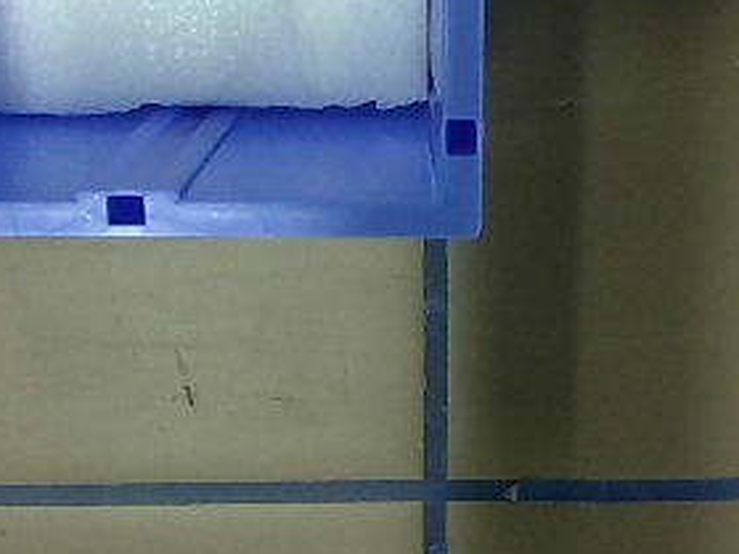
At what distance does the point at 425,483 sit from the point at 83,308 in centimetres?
16.0

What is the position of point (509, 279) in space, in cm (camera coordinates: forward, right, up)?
(50.0, 5.7, -0.1)

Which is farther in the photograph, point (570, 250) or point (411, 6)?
point (570, 250)

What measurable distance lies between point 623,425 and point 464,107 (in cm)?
22.6

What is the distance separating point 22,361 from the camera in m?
0.52

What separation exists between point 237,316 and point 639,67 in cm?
19.1

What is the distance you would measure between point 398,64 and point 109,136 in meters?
0.11

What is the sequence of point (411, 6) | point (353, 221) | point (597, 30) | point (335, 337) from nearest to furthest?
point (353, 221)
point (411, 6)
point (597, 30)
point (335, 337)

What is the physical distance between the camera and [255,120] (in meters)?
0.45

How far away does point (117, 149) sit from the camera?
1.336ft

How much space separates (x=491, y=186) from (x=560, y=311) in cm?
6.0

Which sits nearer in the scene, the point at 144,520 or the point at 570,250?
the point at 570,250

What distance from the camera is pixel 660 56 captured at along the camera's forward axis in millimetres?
471

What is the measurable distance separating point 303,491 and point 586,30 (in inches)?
8.89

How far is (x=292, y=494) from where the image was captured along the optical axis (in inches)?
20.92

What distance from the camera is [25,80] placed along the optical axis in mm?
446

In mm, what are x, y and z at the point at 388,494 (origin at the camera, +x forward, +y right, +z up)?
(530, 8, -91)

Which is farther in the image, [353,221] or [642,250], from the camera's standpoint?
[642,250]

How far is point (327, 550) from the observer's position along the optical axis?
539 millimetres

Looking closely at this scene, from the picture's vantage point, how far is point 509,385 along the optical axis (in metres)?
0.51

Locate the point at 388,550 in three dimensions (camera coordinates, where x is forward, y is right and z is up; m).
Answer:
(0.538, 0.008, -0.116)

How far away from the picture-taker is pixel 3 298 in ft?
1.67

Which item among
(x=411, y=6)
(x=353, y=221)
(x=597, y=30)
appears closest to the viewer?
(x=353, y=221)
